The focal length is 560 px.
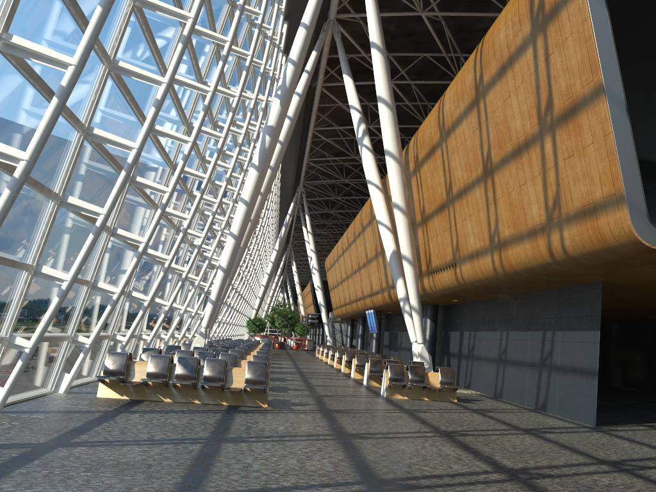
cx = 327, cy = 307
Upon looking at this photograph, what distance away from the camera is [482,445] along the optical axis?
8.49 meters

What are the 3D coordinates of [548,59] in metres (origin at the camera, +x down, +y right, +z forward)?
(-4.11, 3.66, 9.37)

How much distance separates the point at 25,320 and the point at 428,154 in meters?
11.6

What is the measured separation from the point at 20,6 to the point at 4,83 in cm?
84

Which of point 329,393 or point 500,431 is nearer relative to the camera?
point 500,431

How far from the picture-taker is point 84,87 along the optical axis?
823 cm

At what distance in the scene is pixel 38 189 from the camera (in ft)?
25.4

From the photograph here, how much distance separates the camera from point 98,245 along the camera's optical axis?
432 inches

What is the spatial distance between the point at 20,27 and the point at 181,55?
2.83 metres

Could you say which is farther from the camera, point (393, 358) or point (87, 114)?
point (393, 358)

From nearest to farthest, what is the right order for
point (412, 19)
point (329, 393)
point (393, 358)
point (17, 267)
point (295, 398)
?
1. point (17, 267)
2. point (295, 398)
3. point (329, 393)
4. point (393, 358)
5. point (412, 19)

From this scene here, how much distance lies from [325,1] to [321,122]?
19.0m

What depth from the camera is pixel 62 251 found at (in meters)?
9.40

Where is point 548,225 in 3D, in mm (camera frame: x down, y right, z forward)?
(-1490, 4023, 10324)

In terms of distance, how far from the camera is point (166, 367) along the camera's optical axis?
433 inches

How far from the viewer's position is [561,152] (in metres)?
9.47

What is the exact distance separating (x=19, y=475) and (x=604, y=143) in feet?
28.0

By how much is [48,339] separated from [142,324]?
657cm

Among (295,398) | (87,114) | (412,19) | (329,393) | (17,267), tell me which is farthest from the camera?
(412,19)

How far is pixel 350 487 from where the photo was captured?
18.3ft

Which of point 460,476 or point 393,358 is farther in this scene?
point 393,358

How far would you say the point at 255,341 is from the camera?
32.1 m

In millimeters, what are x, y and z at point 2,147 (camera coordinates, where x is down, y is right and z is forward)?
(-1659, -3384, 5867)
